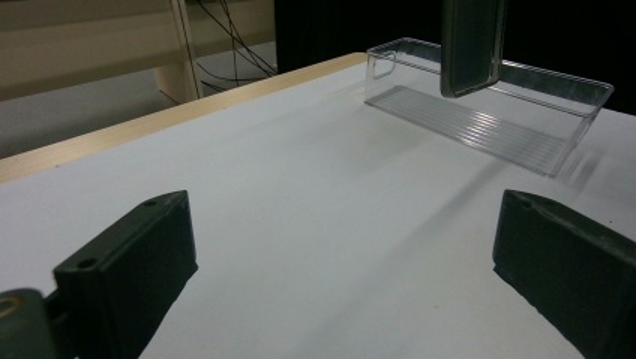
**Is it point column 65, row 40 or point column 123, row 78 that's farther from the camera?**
point column 123, row 78

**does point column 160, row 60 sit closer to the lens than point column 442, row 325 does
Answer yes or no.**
no

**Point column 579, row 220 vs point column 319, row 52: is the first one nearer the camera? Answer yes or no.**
yes

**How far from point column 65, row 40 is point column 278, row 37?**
0.87 m

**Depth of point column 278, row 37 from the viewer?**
1.56 m

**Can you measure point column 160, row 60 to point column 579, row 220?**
1.79 m

